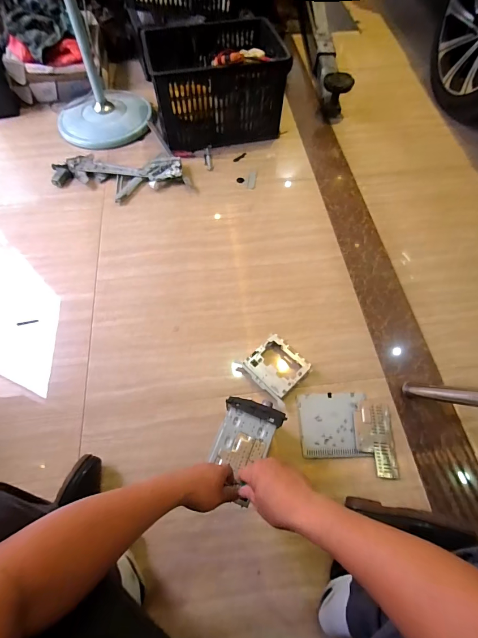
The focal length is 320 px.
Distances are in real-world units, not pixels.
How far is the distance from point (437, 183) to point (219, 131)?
0.865 metres

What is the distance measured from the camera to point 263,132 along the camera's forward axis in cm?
137.1

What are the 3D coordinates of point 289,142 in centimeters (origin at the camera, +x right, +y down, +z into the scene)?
(21.2, -74.1, 138.0)

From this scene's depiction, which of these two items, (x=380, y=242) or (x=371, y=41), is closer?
(x=380, y=242)

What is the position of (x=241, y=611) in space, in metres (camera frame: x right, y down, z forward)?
(0.006, 0.601, 0.648)

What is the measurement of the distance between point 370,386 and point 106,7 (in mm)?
2260

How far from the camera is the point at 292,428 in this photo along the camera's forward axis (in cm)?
81.6

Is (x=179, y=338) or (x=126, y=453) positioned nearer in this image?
(x=126, y=453)

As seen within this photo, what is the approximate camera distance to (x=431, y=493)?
2.486 ft

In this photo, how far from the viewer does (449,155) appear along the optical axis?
1288 mm

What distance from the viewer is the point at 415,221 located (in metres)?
1.151

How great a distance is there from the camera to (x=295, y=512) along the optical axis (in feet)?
1.267

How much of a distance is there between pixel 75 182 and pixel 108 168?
13.7 cm

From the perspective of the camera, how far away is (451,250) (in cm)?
108.3

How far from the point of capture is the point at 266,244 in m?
1.093

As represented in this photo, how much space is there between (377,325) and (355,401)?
0.250 meters

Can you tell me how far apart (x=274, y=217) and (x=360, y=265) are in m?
0.346

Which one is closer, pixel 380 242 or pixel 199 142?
pixel 380 242

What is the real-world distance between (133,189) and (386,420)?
3.825ft

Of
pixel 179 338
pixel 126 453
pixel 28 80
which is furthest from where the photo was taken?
pixel 28 80

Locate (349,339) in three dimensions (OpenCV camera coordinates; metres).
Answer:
(0.316, 0.059, 0.921)

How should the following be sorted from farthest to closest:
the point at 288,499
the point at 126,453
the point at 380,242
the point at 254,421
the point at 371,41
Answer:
the point at 371,41, the point at 380,242, the point at 126,453, the point at 254,421, the point at 288,499

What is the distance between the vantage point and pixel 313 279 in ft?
3.365
